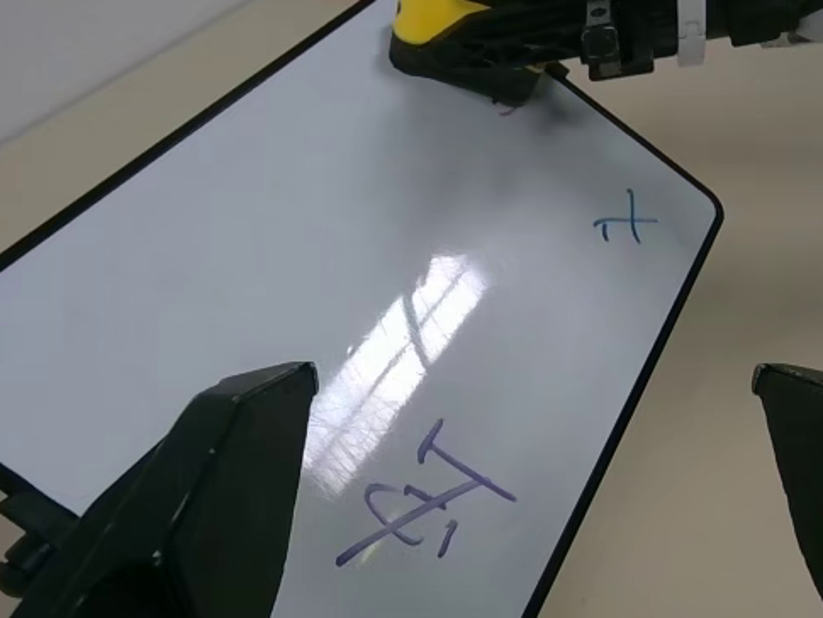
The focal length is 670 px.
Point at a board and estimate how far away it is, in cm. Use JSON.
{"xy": [477, 265], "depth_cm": 27.6}
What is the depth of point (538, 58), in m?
0.29
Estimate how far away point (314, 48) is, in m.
0.29
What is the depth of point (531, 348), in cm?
26.9
